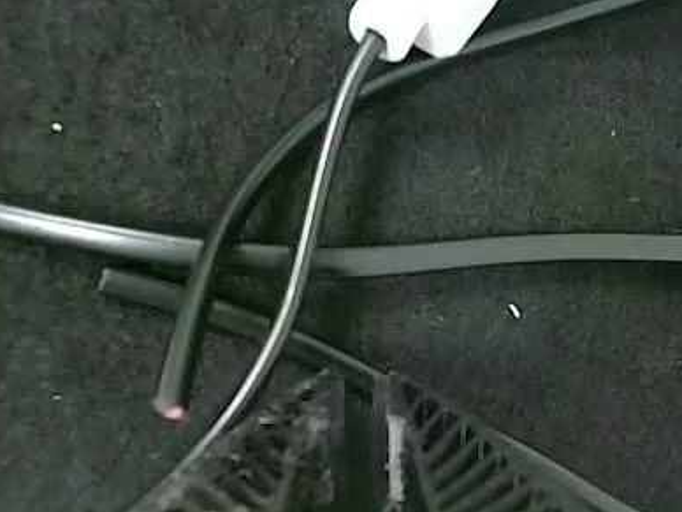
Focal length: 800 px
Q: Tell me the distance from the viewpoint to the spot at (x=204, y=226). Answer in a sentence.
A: The spot at (x=204, y=226) sits 12.8 cm from the camera.
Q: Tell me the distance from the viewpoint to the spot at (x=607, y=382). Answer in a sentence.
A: The spot at (x=607, y=382) sits 13.9 cm from the camera.
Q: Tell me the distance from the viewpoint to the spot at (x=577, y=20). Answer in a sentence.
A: The spot at (x=577, y=20) sits 13.9 cm from the camera.
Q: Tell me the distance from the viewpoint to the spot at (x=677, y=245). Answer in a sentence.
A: The spot at (x=677, y=245) sits 13.6 cm from the camera.
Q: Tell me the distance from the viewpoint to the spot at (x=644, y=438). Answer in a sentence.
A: The spot at (x=644, y=438) sits 13.9 cm from the camera.
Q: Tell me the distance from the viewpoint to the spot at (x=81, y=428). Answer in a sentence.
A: The spot at (x=81, y=428) sits 12.5 cm from the camera.
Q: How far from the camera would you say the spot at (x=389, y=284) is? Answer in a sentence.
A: The depth of the spot at (x=389, y=284) is 13.3 cm.
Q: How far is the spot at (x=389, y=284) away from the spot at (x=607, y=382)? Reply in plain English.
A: Straight-line distance, the spot at (x=389, y=284) to the spot at (x=607, y=382): 4.4 cm.
